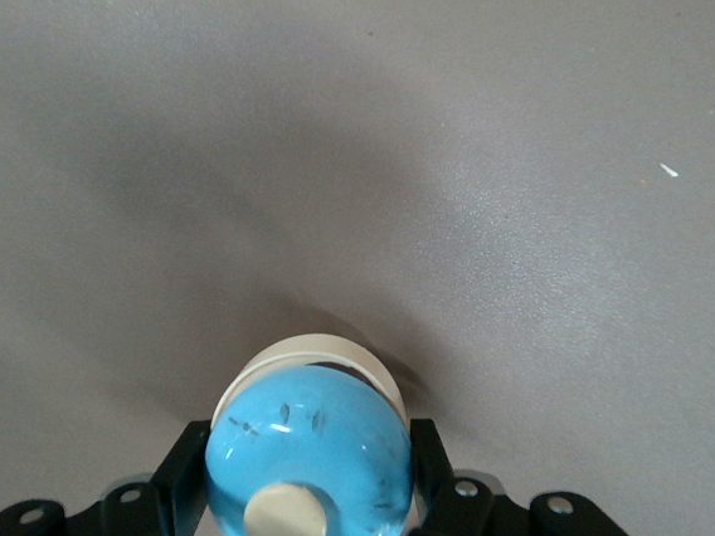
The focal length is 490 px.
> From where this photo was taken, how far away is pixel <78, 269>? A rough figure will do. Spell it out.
seventeen centimetres
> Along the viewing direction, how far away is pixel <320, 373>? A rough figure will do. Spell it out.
thirteen centimetres
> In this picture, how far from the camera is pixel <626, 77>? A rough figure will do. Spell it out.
fifteen centimetres
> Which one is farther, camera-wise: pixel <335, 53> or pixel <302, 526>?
pixel <335, 53>
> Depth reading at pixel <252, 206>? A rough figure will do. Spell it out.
sixteen centimetres
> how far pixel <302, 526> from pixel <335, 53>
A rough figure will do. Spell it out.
thirteen centimetres
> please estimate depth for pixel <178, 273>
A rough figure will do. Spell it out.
seventeen centimetres
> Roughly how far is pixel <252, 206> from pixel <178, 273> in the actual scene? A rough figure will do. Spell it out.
four centimetres
